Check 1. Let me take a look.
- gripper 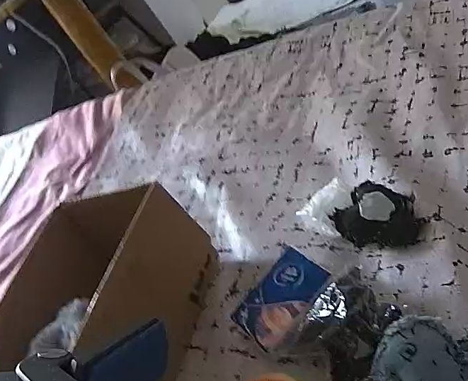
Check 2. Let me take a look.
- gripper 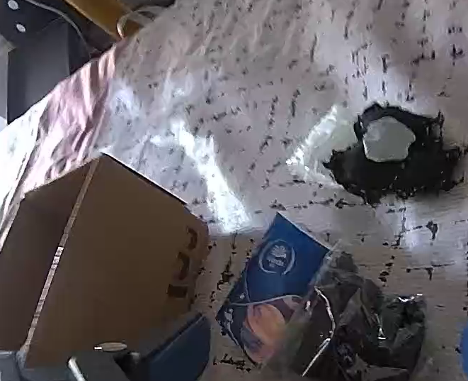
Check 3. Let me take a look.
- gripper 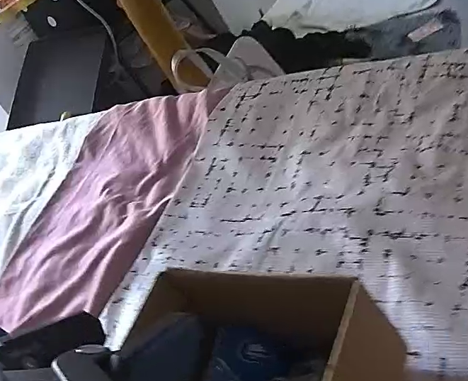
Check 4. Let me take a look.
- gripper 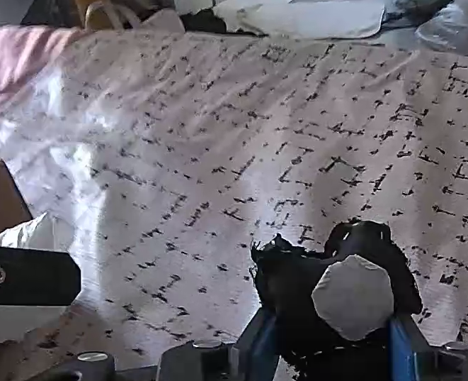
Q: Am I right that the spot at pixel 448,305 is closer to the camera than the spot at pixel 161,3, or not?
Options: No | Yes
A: Yes
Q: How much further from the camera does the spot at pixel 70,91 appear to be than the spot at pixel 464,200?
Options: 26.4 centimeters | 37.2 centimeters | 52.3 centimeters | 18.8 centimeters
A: 26.4 centimeters
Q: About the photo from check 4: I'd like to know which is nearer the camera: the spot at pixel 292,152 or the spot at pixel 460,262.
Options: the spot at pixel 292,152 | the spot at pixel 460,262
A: the spot at pixel 460,262
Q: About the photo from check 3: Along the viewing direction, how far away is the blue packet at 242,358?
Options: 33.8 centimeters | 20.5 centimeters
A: 33.8 centimeters
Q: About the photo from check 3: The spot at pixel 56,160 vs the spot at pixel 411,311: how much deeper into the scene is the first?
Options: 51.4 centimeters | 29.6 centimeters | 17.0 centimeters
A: 51.4 centimeters
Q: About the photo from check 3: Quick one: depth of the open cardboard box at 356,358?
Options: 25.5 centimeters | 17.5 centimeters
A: 25.5 centimeters
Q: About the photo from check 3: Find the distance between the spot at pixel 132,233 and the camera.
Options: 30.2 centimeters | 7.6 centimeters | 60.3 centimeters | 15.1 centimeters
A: 60.3 centimeters
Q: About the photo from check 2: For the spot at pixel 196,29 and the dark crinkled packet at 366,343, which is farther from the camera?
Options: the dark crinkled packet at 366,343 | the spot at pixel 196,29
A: the spot at pixel 196,29
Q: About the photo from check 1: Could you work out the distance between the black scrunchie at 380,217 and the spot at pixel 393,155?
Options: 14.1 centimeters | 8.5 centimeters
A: 8.5 centimeters
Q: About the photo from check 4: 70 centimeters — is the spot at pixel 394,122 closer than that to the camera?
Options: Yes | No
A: Yes
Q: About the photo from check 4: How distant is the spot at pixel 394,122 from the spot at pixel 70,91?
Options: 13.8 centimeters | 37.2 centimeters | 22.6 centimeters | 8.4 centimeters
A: 37.2 centimeters
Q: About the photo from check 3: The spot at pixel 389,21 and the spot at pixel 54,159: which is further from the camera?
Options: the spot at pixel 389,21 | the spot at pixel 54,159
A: the spot at pixel 389,21
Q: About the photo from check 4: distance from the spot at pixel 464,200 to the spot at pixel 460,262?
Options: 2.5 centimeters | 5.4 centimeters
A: 5.4 centimeters
